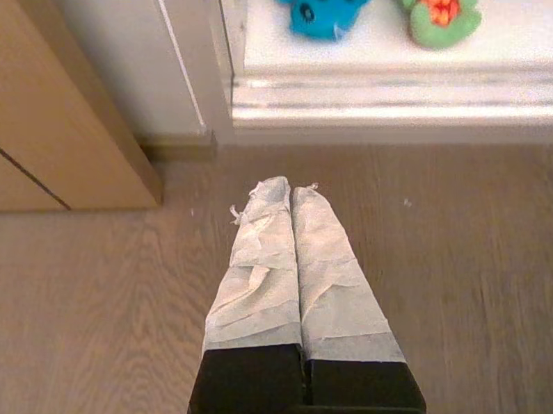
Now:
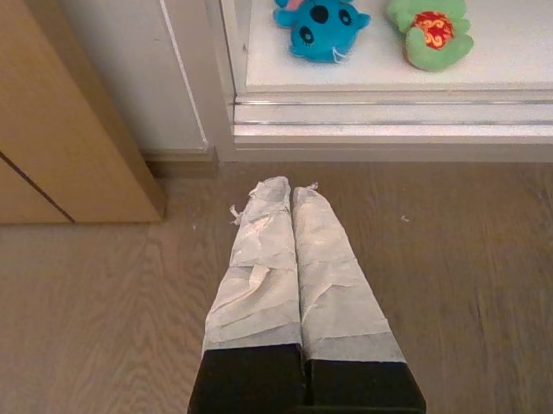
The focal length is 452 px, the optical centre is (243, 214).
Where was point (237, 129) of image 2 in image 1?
[236, 112]
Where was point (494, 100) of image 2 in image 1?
[501, 79]
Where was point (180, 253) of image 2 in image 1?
[178, 240]
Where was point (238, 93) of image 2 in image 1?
[236, 74]
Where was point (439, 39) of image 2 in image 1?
[445, 15]
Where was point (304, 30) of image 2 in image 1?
[304, 7]
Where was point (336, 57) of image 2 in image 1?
[337, 34]
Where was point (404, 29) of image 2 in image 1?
[409, 5]
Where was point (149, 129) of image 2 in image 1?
[145, 113]
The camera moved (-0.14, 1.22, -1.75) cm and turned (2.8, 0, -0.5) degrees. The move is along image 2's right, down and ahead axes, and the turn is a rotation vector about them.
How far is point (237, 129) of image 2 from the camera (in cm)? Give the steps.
In image 1: (236, 112)
Lens distortion: small
Without the rotation = (236, 112) rotated by (-2.8, 0, 0.5) degrees = (237, 135)
Disparity in y = 135 − 129 = 6 px, too small to triangulate
Depth ≈ 81.6 cm
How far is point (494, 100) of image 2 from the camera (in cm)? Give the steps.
In image 1: (501, 79)
Lens distortion: small
Without the rotation = (501, 79) rotated by (-2.8, 0, 0.5) degrees = (499, 105)
Disparity in x = 499 − 494 = 5 px, too small to triangulate
Depth ≈ 78.7 cm
